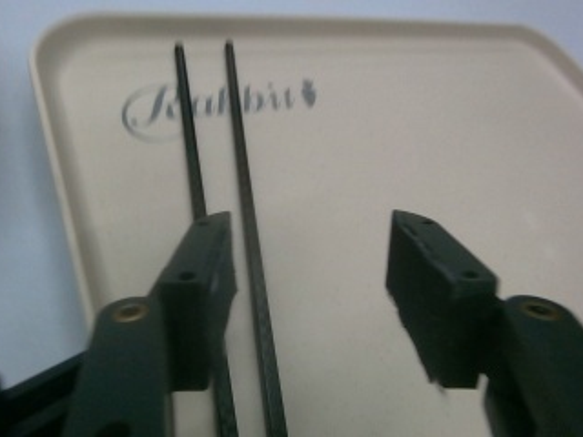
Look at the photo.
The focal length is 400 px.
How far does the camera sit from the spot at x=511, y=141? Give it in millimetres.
about 254 mm

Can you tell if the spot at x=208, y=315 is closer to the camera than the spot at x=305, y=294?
yes

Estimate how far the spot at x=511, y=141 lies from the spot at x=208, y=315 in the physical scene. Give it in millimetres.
about 246 mm

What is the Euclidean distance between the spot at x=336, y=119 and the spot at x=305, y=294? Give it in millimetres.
about 100 mm

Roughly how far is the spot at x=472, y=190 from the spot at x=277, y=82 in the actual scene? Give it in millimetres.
about 119 mm

